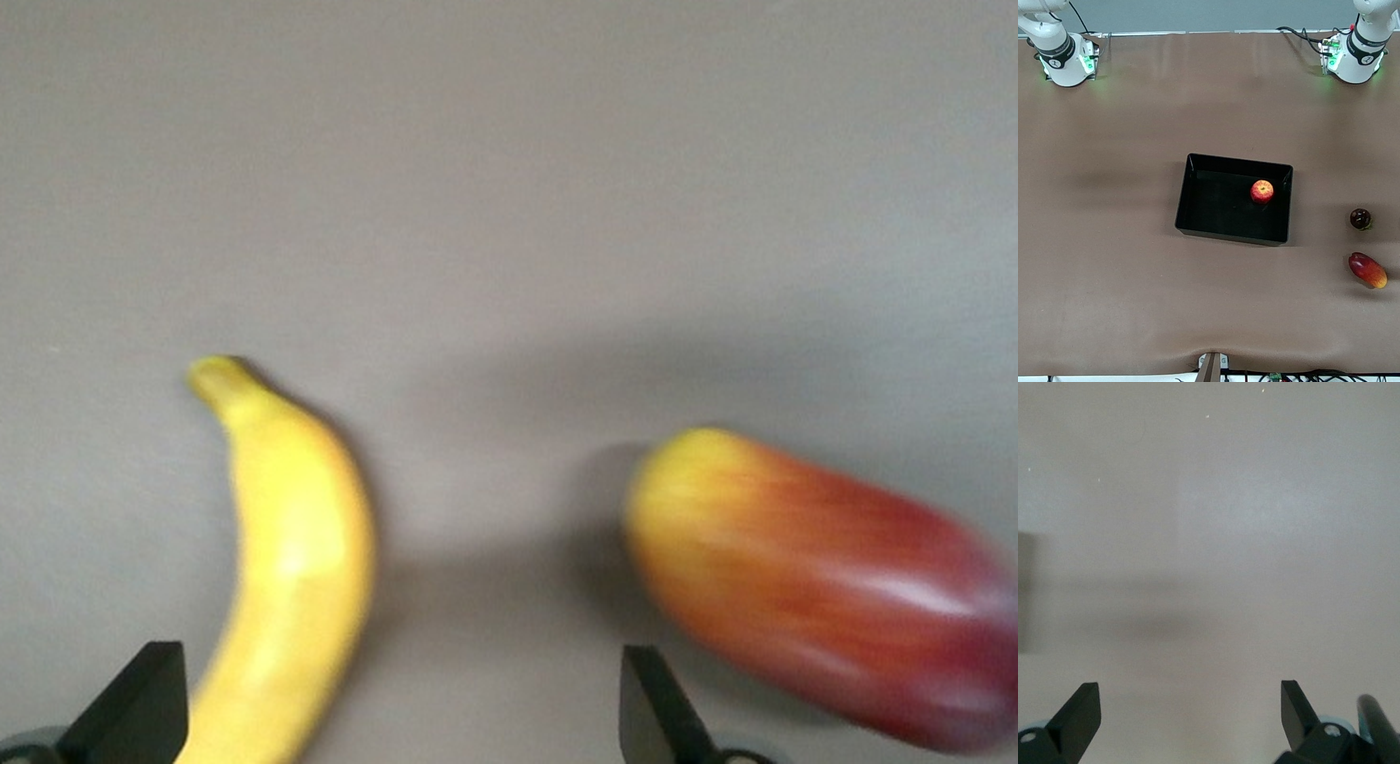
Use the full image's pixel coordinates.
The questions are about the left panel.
Q: displacement to the banana near column 281, row 586, fingertip origin, gripper axes
A: To bring the fingertips to the banana near column 281, row 586, the gripper must move 1.5 inches left, 0.2 inches up and 2.1 inches forward.
